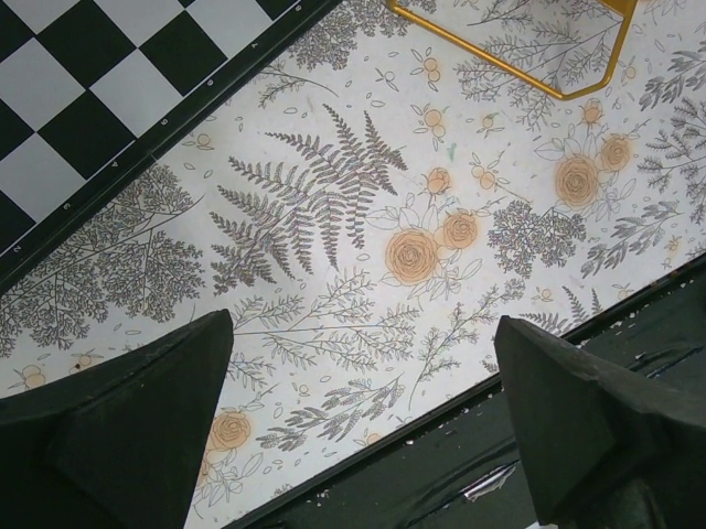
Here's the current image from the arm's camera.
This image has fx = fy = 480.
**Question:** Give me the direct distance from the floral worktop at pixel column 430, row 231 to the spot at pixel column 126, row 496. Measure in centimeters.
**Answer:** Approx. 27.9 cm

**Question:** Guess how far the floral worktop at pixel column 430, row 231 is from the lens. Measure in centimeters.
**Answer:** Approx. 34.2 cm

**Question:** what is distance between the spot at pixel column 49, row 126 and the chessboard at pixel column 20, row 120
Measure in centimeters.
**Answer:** Approx. 1.4 cm

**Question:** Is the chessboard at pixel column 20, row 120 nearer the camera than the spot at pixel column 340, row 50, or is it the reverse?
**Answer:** The chessboard at pixel column 20, row 120

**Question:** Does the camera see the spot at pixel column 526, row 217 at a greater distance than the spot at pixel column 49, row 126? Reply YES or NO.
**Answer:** YES

